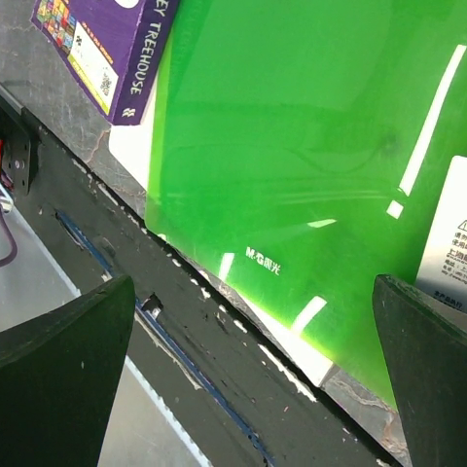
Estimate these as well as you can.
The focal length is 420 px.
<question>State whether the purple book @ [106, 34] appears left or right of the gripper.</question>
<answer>left</answer>
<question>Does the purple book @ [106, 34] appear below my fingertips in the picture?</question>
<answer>no</answer>
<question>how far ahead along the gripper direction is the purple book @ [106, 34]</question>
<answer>17.5 centimetres</answer>
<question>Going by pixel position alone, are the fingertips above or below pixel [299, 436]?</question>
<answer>above</answer>
